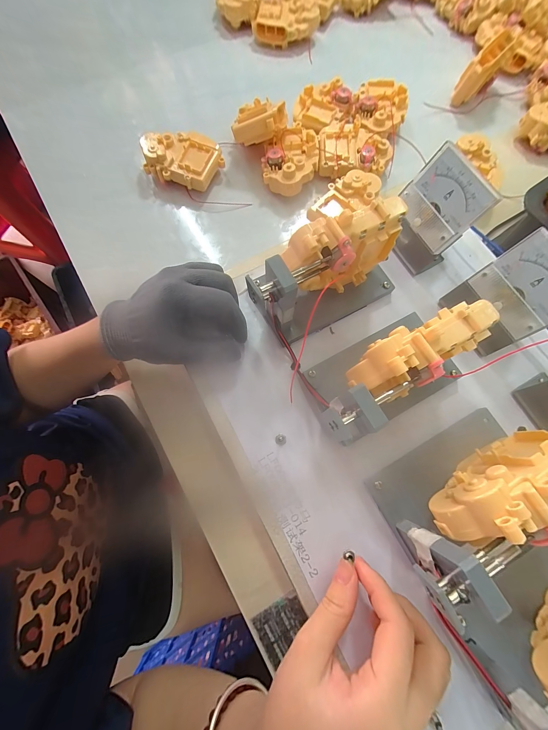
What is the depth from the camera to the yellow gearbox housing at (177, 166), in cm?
37.4
